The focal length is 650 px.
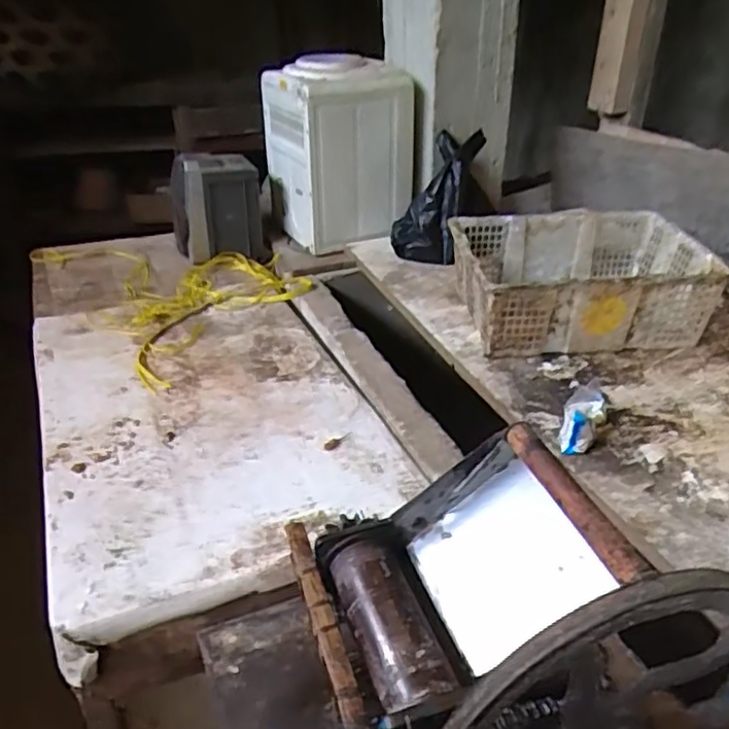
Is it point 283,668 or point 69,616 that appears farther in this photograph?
point 69,616

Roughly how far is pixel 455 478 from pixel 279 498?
460 millimetres

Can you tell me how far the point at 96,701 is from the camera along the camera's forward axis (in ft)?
2.803

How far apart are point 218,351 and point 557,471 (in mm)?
945

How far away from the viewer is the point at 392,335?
171.1cm

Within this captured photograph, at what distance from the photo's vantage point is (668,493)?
36.53 inches

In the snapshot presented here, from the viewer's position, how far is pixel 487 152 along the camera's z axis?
1.689m

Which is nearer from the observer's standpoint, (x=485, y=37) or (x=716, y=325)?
(x=716, y=325)

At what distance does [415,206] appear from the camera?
159.2 cm

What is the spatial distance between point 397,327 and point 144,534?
927mm

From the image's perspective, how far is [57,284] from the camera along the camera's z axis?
1.580m

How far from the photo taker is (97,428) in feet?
3.657

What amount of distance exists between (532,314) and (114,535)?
79.4 centimetres

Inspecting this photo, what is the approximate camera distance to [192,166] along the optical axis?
1.671 m

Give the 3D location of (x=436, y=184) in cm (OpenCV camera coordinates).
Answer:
(17.4, -43.6, 157.3)

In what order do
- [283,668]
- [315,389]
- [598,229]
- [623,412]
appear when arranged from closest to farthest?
[283,668]
[623,412]
[315,389]
[598,229]

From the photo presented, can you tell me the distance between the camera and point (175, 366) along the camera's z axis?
4.239 ft

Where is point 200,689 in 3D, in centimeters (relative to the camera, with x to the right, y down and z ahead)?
(-32.0, 63.2, 126.0)

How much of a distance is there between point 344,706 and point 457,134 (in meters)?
1.616

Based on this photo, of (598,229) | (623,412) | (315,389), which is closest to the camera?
(623,412)

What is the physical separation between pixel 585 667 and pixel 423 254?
4.267ft

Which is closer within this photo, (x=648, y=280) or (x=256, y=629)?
(x=256, y=629)

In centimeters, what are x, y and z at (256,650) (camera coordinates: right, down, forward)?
(-12.2, 32.5, 73.6)
